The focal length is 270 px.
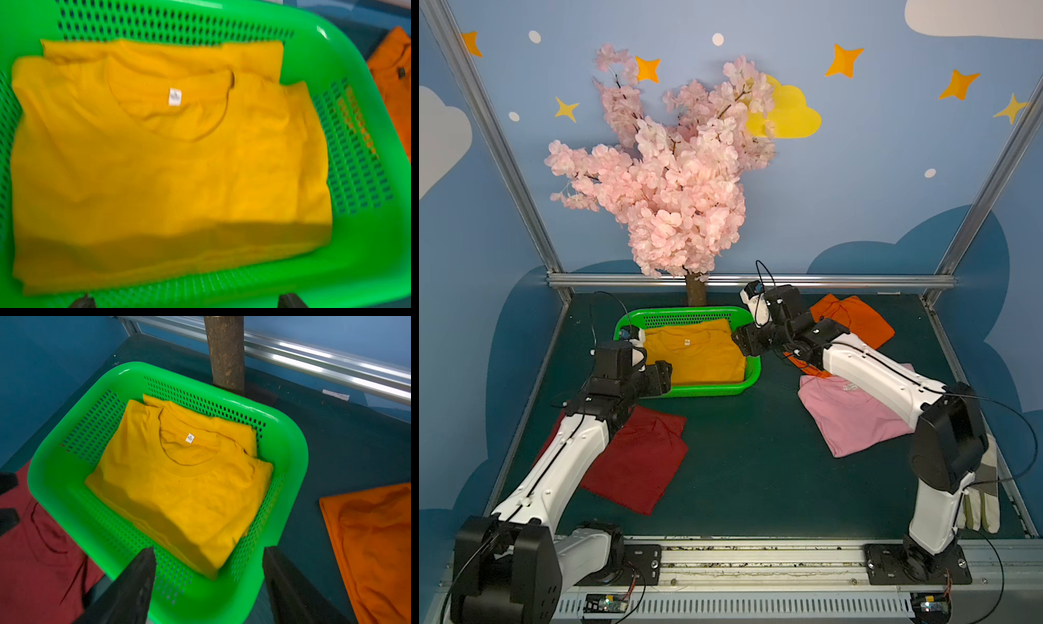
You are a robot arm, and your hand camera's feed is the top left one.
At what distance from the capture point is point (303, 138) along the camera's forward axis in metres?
0.301

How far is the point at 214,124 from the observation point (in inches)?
10.95

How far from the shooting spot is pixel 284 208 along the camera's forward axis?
0.899 ft

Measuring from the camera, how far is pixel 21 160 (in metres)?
0.206

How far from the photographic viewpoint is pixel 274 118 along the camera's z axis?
0.302 meters

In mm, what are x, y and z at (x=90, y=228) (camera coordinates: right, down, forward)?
(-90, 53, 208)

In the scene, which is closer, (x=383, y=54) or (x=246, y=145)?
(x=246, y=145)

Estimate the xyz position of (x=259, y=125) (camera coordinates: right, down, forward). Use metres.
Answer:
(0.056, -0.029, 0.293)

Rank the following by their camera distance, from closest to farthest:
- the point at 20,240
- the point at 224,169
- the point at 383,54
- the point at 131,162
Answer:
the point at 20,240
the point at 131,162
the point at 224,169
the point at 383,54

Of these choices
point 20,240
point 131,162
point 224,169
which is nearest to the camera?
point 20,240

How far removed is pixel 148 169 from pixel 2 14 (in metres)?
0.160

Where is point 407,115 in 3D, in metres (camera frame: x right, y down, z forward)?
(0.293, -0.054, 0.411)

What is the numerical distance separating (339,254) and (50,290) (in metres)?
0.245

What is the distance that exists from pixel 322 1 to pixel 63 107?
0.433 m

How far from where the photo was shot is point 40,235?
0.197 meters

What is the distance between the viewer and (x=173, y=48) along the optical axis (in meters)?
0.261

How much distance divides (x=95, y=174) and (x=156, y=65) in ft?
0.373

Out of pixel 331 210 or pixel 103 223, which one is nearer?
pixel 103 223

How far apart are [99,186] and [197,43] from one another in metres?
0.163

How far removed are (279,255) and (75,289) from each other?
17.2 cm

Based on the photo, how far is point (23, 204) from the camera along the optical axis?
0.198 metres

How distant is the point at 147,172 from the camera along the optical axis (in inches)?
9.36

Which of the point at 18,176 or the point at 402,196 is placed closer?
the point at 18,176
